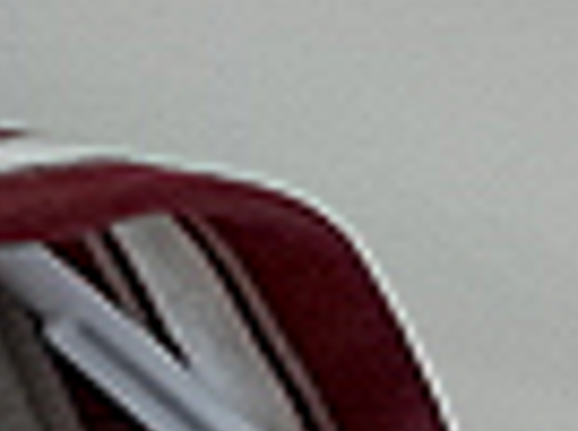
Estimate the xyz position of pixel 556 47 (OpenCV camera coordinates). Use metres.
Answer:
(0.084, -0.053, 0.233)

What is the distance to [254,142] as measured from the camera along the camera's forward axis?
222mm

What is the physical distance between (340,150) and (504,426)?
8.7cm

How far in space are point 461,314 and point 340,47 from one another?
0.304 ft

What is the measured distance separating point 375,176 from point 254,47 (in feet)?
0.189

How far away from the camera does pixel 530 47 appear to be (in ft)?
0.767

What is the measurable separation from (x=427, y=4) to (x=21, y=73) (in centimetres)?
12.4

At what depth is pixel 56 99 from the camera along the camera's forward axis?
9.10 inches

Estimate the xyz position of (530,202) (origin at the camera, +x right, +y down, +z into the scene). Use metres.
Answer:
(0.067, -0.004, 0.208)

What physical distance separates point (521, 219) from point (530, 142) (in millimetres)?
26

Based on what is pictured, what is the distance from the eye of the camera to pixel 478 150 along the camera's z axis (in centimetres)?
21.7

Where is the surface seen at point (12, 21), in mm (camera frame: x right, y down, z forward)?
(-81, -58, 244)

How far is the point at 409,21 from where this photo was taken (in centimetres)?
24.1

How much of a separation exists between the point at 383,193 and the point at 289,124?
0.115ft

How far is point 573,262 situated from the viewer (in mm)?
199

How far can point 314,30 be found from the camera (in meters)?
0.240

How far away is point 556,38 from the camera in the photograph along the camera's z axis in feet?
0.771

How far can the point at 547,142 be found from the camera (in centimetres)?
21.7
